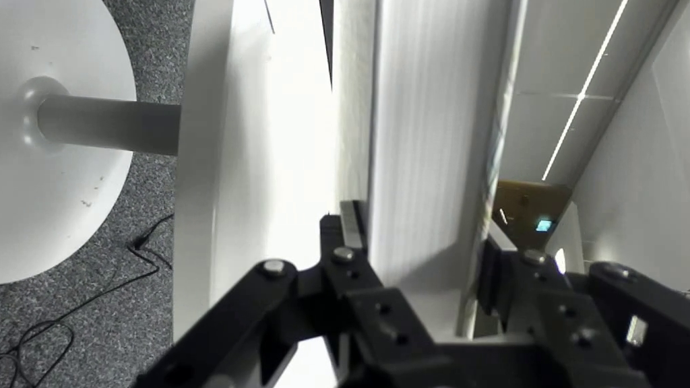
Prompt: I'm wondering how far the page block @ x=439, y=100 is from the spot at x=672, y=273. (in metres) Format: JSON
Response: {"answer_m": 4.24}

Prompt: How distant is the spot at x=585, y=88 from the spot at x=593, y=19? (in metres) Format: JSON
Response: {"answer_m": 0.81}

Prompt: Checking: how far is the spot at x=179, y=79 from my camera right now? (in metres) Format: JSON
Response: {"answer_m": 1.47}

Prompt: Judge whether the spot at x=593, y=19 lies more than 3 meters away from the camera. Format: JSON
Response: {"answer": true}

